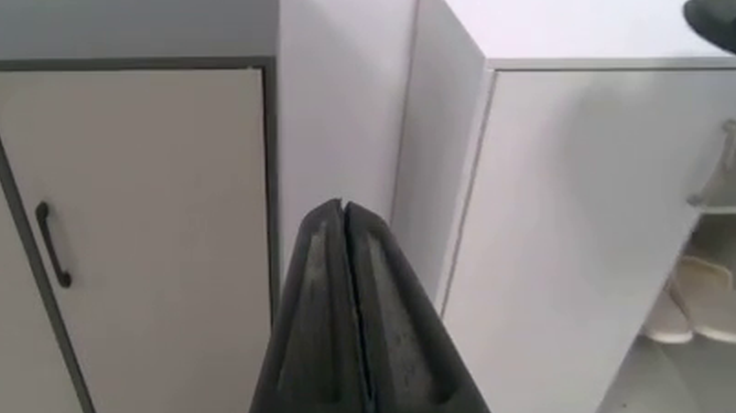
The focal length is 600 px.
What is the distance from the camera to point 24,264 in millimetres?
585

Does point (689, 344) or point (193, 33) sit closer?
point (193, 33)

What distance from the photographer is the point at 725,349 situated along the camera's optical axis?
3.052 feet

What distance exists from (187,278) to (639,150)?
44.9 cm

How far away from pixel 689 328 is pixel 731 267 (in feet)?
0.481

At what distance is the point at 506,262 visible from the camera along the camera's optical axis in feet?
2.150

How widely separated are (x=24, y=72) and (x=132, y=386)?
1.343 ft

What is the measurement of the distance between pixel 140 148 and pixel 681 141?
48.4 centimetres

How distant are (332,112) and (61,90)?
0.395 meters

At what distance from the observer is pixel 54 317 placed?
0.630 meters

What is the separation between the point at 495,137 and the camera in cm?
56.2

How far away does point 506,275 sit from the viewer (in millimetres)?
667

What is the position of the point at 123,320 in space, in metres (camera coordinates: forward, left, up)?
(0.645, 0.272, -0.126)

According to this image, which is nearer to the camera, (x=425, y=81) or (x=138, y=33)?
(x=138, y=33)

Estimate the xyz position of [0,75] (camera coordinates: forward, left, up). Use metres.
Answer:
(0.474, 0.300, 0.108)

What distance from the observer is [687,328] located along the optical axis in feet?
2.764

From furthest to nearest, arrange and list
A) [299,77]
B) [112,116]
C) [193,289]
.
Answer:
[299,77], [193,289], [112,116]

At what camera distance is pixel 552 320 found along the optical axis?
72.0cm

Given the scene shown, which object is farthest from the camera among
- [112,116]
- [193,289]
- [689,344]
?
[689,344]

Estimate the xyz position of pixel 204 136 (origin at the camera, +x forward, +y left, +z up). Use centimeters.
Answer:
(52.4, 14.4, 6.2)

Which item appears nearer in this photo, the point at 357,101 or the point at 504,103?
the point at 504,103

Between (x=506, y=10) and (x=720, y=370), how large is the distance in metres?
0.652

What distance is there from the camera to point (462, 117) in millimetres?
588
